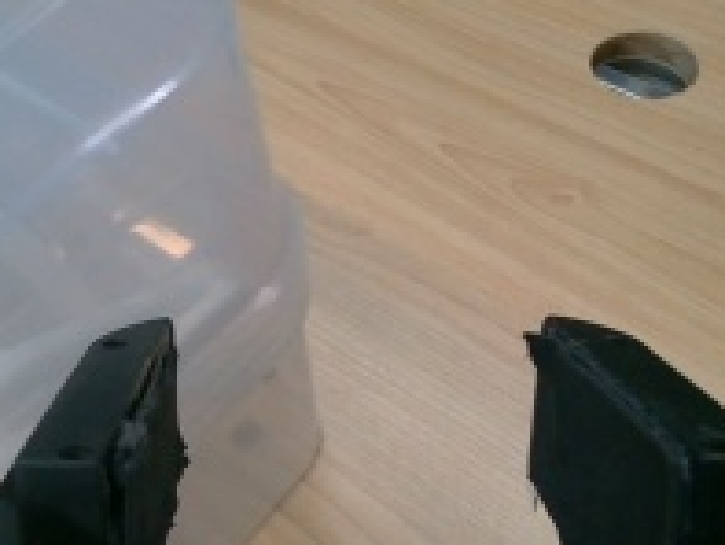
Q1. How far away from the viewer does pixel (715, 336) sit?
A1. About 0.312 m.

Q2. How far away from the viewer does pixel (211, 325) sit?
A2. About 0.188 m.

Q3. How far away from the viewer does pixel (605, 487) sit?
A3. About 0.084 m.

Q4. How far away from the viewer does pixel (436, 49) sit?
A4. About 0.424 m.

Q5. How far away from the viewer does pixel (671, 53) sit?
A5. About 0.415 m.

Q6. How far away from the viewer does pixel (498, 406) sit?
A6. About 0.299 m.

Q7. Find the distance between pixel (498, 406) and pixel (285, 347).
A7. About 0.115 m.

